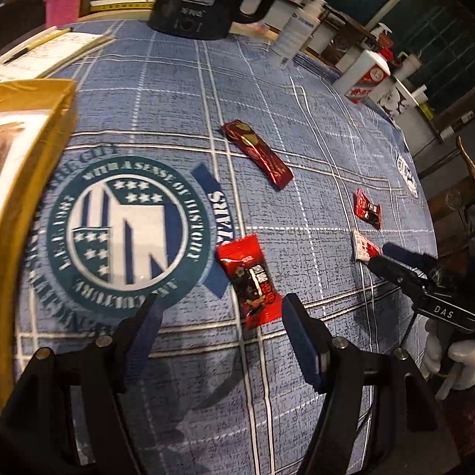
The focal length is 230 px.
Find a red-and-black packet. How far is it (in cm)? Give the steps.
Pixel: (245, 281)
Edge pixels: (234, 240), (268, 322)
Apparent span = √((268 - 234)² + (322 - 240)²) = 89 px
Real span ≈ 6.2 cm
Distance from the camera = focal length × real span / apparent span = 230 × 6.2 / 89 = 16.0 cm
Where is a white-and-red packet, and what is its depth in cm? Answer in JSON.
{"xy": [364, 249], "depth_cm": 21.3}
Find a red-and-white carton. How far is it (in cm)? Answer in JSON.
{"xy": [369, 78], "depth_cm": 30.1}
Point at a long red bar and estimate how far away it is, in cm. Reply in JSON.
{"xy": [256, 158], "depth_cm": 19.3}
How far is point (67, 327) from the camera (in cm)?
10.7
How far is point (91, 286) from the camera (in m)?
0.121
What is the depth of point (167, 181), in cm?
16.2
